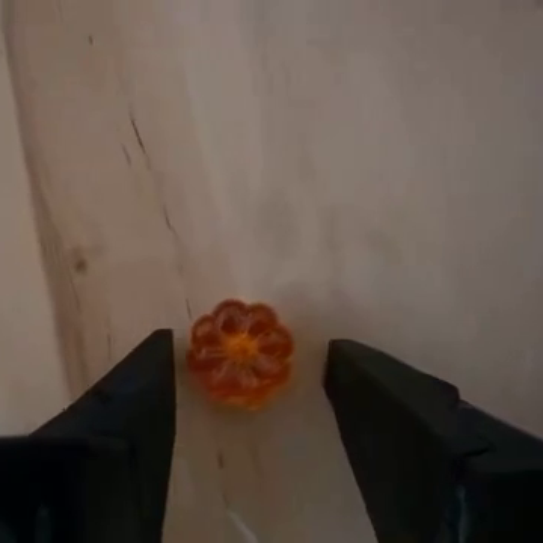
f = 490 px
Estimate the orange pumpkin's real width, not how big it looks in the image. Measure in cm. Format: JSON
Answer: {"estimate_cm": 2.1}
